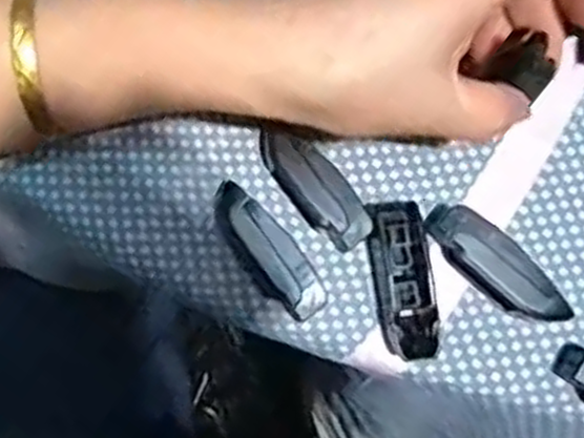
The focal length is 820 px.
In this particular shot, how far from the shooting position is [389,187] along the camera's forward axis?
0.32 metres

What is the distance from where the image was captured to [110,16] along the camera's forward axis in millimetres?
251

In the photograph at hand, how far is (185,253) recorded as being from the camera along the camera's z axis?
30.4 centimetres

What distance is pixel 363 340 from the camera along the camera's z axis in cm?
30.9

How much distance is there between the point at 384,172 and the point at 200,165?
2.80 inches

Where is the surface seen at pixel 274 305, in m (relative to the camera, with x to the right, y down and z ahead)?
(-0.007, 0.032, 0.308)

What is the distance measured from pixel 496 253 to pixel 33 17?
18.1 cm

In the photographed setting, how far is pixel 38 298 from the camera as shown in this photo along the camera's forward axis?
1.690 ft

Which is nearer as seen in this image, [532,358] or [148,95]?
[148,95]

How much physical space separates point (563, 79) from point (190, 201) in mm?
156

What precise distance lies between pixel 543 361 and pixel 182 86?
169 mm

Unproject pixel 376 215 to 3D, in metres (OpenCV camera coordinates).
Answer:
(0.031, -0.002, 0.308)

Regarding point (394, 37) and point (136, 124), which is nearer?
point (394, 37)

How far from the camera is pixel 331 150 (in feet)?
1.04

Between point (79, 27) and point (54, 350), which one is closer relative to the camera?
point (79, 27)

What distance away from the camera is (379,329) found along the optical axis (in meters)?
0.31

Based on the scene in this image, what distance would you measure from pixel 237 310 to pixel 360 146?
0.258 feet

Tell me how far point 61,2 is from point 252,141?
95mm

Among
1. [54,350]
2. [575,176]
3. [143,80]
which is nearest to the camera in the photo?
[143,80]

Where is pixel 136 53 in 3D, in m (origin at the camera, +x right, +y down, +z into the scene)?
(-0.048, -0.051, 0.247)

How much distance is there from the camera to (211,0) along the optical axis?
10.08 inches

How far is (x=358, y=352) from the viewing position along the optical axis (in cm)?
30.9

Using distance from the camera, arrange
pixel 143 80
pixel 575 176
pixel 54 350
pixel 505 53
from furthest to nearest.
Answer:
pixel 54 350 > pixel 575 176 > pixel 505 53 > pixel 143 80
